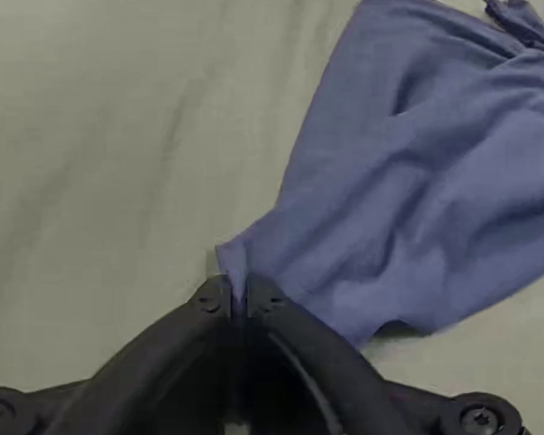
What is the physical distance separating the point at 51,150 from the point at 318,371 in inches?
6.61

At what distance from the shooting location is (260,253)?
130mm

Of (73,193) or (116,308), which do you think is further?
(73,193)

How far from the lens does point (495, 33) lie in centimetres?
26.4

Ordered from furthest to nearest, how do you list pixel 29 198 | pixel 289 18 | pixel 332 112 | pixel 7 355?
1. pixel 289 18
2. pixel 332 112
3. pixel 29 198
4. pixel 7 355

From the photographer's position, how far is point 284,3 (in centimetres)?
28.1

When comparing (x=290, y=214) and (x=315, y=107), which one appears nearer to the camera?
(x=290, y=214)

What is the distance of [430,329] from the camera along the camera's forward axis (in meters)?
0.129

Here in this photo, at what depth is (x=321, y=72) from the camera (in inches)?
8.42

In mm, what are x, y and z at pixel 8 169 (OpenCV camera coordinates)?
(-142, -18, 146)

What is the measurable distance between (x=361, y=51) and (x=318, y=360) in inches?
8.86

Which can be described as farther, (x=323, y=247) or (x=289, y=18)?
(x=289, y=18)

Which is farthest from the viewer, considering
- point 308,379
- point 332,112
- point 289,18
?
point 289,18

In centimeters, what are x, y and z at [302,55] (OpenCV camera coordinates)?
(2.4, -11.5, 22.5)

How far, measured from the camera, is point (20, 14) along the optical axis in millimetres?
250

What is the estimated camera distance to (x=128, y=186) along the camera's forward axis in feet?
0.492

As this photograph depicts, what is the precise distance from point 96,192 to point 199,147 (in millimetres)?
57

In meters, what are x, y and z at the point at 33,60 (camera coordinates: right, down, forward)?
(-0.187, -0.114, 0.201)

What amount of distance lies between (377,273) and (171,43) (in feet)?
0.697

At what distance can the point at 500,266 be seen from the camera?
14.2 centimetres

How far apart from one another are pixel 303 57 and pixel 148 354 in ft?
0.708

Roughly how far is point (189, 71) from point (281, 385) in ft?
0.632

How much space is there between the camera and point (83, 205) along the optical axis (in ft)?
0.464
